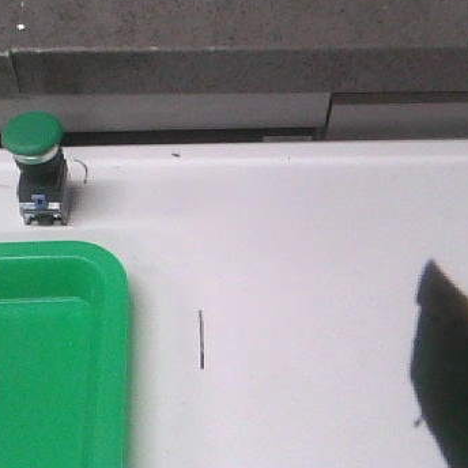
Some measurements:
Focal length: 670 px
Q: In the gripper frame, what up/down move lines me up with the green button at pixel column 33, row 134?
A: 6.1 cm down.
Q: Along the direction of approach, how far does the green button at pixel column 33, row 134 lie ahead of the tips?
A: 29.8 cm.
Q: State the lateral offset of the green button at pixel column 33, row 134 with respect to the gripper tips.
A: 9.6 cm to the left.
